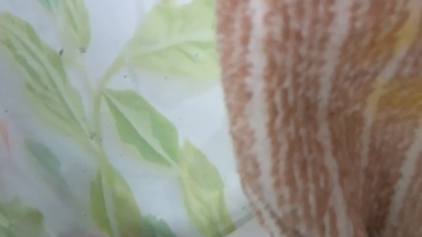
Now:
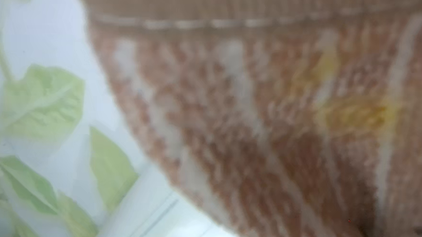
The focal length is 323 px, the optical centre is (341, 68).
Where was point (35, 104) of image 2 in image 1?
[192, 36]
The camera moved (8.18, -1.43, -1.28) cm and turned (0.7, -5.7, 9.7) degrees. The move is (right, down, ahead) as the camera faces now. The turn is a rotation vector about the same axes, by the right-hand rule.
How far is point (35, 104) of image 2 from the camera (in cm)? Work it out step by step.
Same point in image 1: (192, 36)
Lens distortion: small
With the camera's turn undone = (192, 36) rotated by (-0.7, 5.7, -9.7) degrees = (227, 63)
Shift in x = 227 - 35 = 192 px
Pixels from centre = 227 - 341 = -114 px
Depth = (focal length * move right - pixels from centre * move ahead) / shift = (323 * 8.18 - (-114) * (-1.28)) / 192 = (2642.14 - 145.92) / 192 = 2496.22 / 192 = 13.0 cm
